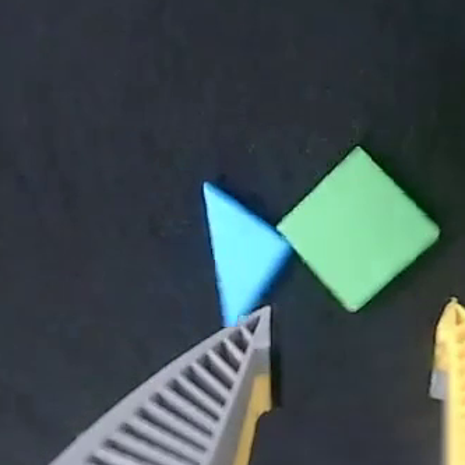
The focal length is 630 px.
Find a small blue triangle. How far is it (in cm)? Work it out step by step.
Position in the image: (240, 253)
Edge pixels: (213, 254), (287, 243)
Span in pixels = sqrt((287 - 213)^2 + (254 - 243)^2) = 75 px
Physical span ≈ 2.4 cm
Distance = focal length * physical span / span in pixels = 630 * 2.4 / 75 = 20.2 cm
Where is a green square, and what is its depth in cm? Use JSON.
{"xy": [358, 228], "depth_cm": 18.7}
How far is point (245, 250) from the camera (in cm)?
19.5
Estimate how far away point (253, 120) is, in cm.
20.5
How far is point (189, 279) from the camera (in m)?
0.21
